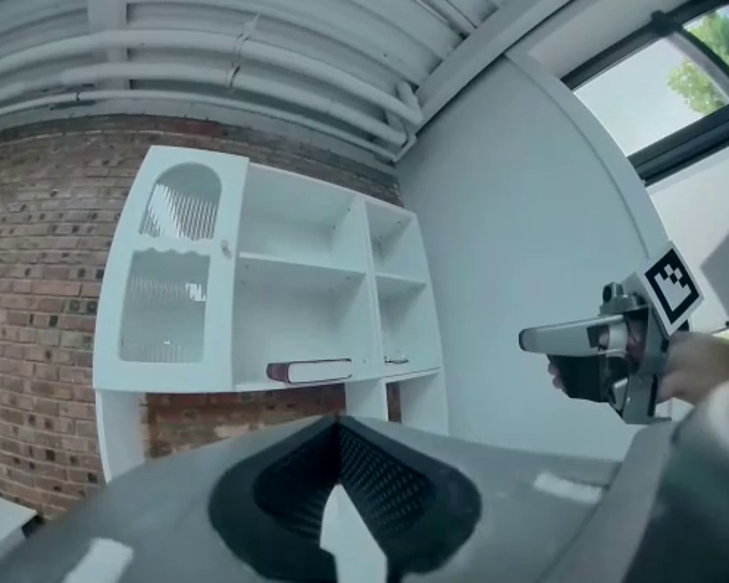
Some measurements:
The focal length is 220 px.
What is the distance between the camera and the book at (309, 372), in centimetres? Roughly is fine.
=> 44 centimetres
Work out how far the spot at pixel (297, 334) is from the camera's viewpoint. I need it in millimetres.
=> 745 millimetres
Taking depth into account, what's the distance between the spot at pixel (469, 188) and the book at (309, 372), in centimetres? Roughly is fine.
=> 116 centimetres
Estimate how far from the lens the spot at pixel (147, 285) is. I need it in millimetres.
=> 339 millimetres
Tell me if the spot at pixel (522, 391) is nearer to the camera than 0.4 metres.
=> no
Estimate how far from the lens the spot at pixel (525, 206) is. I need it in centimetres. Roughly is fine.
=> 86 centimetres
